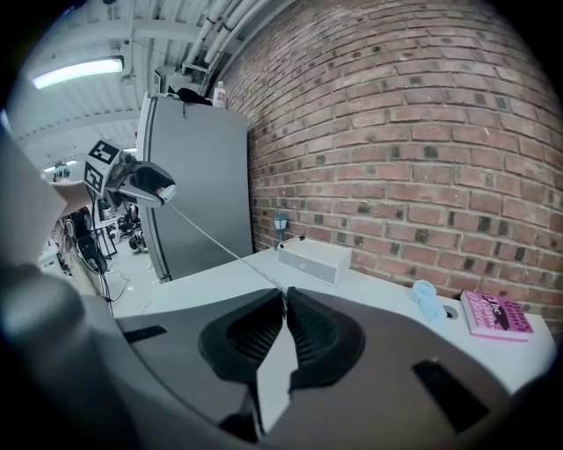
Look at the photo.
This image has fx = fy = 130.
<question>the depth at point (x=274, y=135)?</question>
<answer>~24.0 inches</answer>
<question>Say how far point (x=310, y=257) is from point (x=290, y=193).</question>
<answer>~12.6 inches</answer>
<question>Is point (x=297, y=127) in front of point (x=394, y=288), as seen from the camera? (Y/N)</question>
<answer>N</answer>
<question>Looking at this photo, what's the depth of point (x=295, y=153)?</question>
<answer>~21.5 inches</answer>
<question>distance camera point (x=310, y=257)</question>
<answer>~16.6 inches</answer>
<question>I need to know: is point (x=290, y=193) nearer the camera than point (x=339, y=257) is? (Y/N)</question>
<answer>N</answer>
